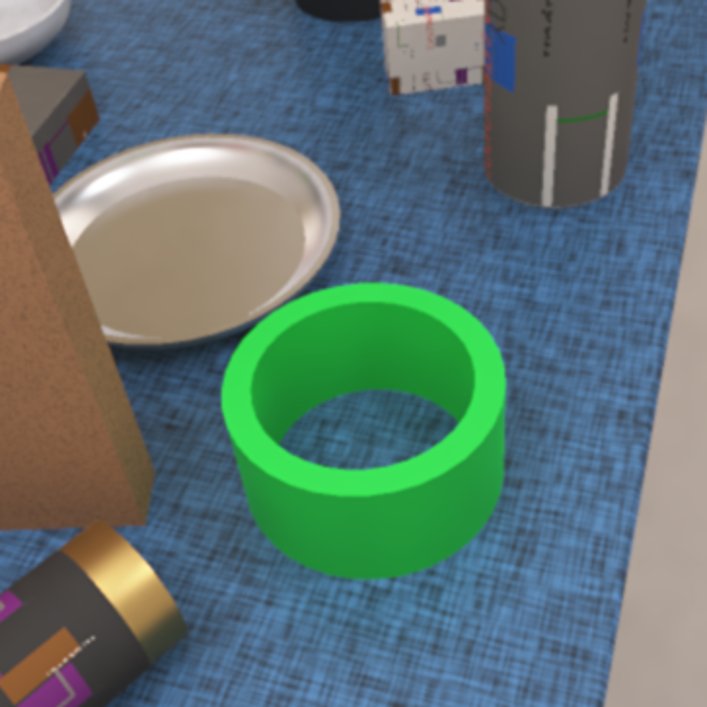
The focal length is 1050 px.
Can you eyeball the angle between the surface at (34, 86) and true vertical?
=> 90°
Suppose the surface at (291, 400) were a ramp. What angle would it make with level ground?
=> 90°
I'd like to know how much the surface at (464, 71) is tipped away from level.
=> 90°
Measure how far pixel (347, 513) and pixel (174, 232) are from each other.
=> 21 centimetres
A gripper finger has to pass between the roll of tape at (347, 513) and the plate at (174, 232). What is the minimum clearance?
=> 3 centimetres
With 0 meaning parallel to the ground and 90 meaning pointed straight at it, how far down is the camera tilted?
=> 46°
